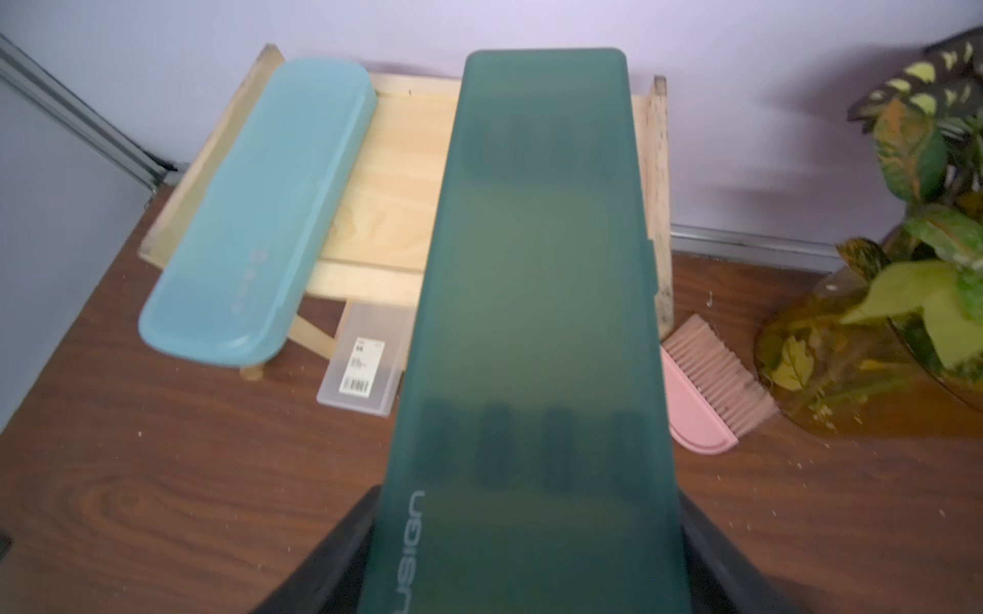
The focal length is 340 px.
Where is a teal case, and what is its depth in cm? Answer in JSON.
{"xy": [220, 310], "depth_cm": 19.9}
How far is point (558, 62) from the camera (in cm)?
14.6
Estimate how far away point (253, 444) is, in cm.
39.4
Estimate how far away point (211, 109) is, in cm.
40.2
